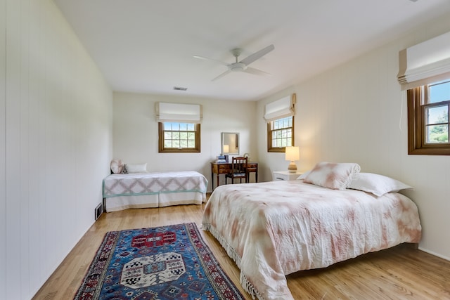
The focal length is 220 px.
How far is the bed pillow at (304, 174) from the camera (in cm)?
331.6
